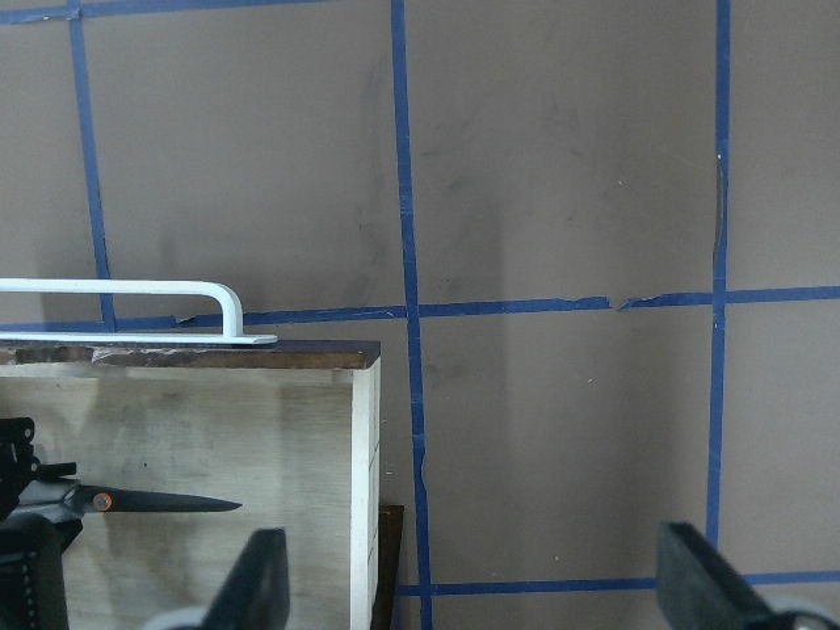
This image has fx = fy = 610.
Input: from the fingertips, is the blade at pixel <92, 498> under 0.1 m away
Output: No.
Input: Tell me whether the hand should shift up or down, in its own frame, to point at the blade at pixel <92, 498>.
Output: Down.
